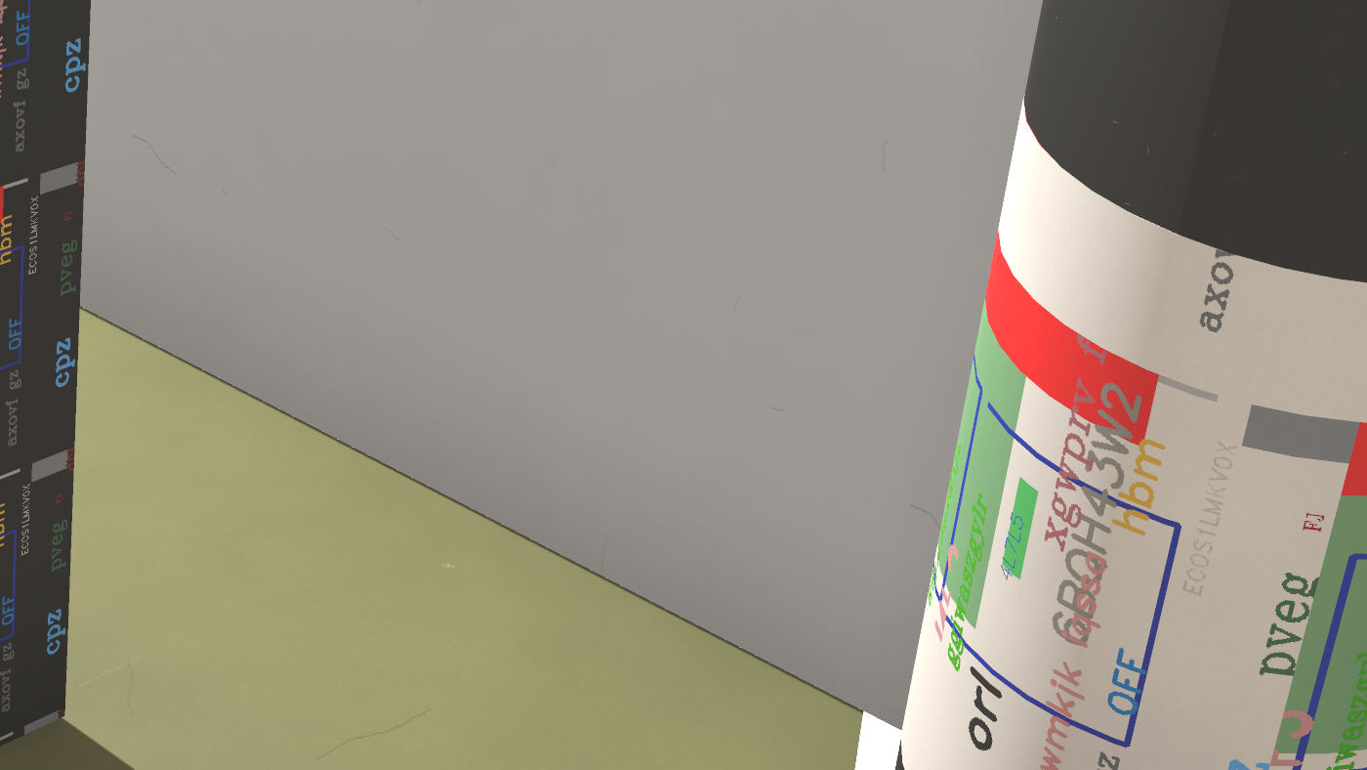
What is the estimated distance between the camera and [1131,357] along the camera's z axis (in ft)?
1.45

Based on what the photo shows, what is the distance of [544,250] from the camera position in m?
0.61

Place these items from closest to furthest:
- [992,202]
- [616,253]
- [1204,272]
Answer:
[1204,272] → [992,202] → [616,253]

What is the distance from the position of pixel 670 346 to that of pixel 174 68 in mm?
132

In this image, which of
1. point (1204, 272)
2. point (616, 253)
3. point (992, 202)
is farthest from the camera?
point (616, 253)

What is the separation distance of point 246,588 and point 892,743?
0.13 m

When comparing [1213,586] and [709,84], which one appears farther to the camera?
[709,84]

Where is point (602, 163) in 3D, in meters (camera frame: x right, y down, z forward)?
(-0.015, -0.042, 0.591)

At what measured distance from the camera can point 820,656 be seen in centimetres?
59.8

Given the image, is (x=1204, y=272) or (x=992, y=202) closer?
(x=1204, y=272)

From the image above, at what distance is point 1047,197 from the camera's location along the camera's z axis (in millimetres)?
450

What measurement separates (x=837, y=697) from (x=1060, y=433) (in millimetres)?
155

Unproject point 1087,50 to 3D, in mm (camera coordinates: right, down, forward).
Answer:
(56, -46, 437)

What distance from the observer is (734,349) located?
23.08 inches

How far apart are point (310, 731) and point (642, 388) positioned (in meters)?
0.09

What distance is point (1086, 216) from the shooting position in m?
0.44

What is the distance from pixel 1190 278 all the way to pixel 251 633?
0.23 meters

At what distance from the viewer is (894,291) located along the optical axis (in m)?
0.56

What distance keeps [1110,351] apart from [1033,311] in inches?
0.65

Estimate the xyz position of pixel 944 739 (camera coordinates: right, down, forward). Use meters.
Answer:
(0.041, 0.056, 0.494)

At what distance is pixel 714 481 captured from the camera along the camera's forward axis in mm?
600

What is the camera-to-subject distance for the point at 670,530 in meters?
0.61
